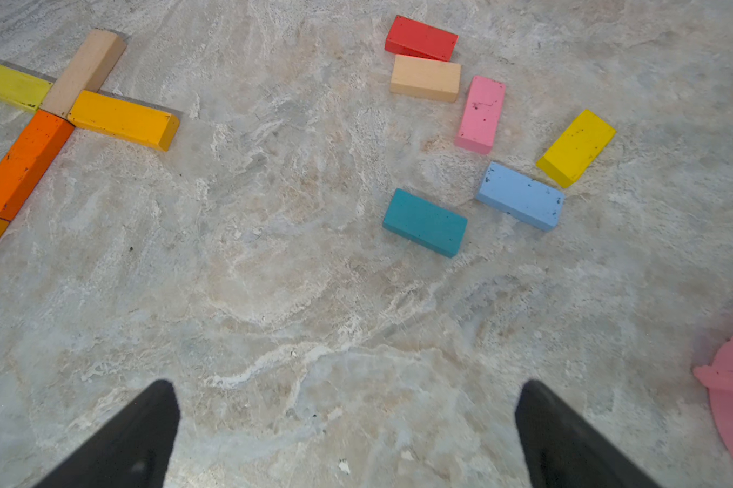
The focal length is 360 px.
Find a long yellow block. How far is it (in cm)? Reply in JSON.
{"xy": [101, 114], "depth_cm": 31.8}
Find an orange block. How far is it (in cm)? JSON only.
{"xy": [11, 183], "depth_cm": 29.9}
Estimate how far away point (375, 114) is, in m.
0.33
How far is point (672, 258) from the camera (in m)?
0.28
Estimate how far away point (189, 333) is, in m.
0.27
